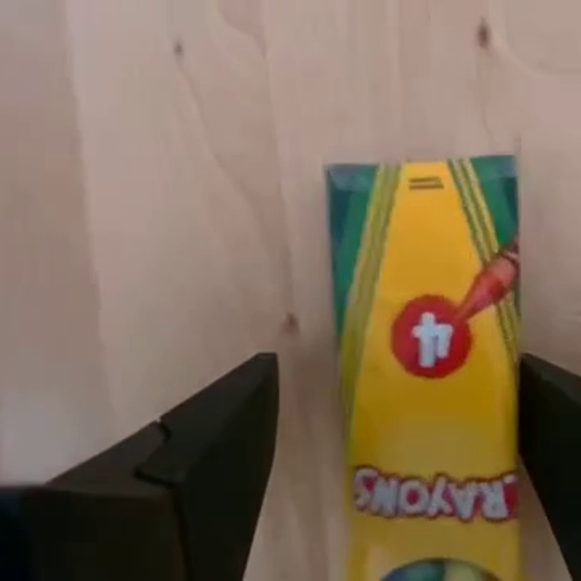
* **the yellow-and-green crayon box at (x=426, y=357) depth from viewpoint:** 9.1 cm
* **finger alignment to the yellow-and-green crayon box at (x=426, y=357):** 0.3 cm to the right, 1.3 cm up
